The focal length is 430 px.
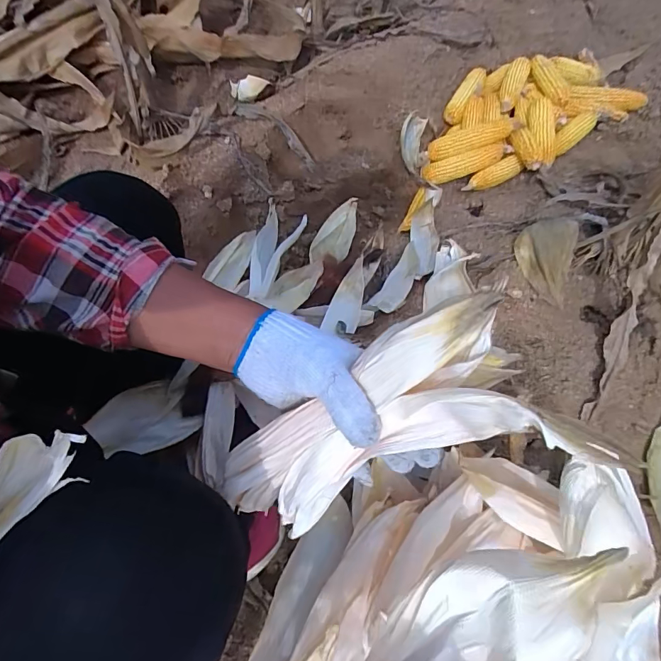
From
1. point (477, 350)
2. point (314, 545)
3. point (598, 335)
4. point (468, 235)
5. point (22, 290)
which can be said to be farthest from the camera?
point (468, 235)

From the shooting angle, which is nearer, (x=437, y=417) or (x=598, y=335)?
(x=437, y=417)

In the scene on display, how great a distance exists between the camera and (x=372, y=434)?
270mm

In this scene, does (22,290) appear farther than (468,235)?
No

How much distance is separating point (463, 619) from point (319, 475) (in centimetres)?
15.7

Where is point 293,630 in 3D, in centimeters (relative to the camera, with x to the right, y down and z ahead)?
(-4.3, 35.6, 50.9)

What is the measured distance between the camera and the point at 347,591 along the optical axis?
0.455m

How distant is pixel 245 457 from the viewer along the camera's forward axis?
32.6 centimetres

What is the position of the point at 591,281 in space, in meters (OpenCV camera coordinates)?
(0.455, -0.085, 0.749)

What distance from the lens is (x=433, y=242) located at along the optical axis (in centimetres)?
91.3

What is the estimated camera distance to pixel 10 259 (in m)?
0.297

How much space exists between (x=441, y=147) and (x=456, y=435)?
88.5cm

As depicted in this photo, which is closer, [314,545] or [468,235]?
[314,545]

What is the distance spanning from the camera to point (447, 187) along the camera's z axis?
1.005m

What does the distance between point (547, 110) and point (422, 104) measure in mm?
280

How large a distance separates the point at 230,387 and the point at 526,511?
45.6 cm

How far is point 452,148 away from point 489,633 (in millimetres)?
935

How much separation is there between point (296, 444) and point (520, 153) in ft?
2.941

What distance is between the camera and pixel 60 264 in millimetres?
305

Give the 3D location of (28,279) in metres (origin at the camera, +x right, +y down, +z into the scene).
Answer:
(-0.217, -0.037, 0.309)

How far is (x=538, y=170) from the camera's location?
91.1 centimetres

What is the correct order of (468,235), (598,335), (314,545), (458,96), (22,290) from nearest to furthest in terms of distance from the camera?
1. (22,290)
2. (314,545)
3. (598,335)
4. (468,235)
5. (458,96)

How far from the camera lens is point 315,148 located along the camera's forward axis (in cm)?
93.2
